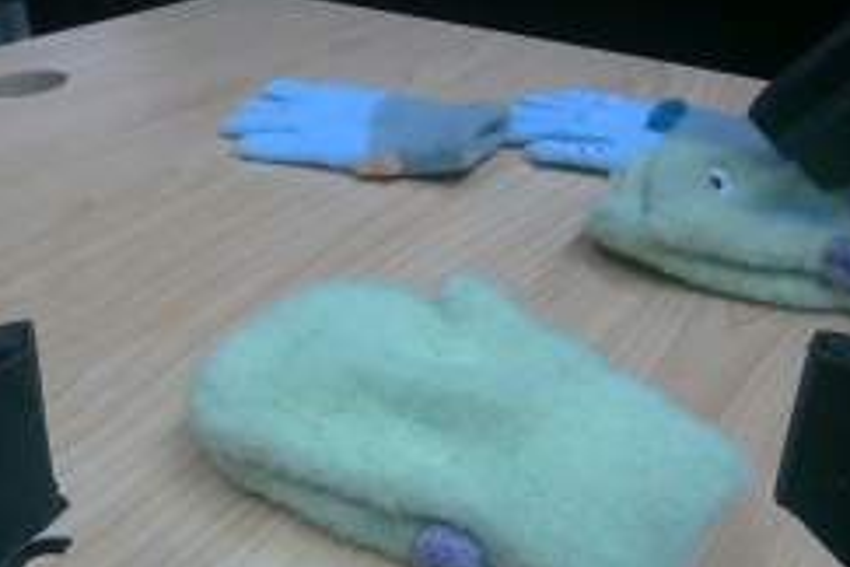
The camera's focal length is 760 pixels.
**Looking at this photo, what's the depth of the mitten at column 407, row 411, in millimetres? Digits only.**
163

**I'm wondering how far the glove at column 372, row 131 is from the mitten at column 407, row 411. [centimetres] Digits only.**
19

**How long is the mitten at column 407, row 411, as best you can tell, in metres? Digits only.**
0.11

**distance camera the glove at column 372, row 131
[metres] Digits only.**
0.32

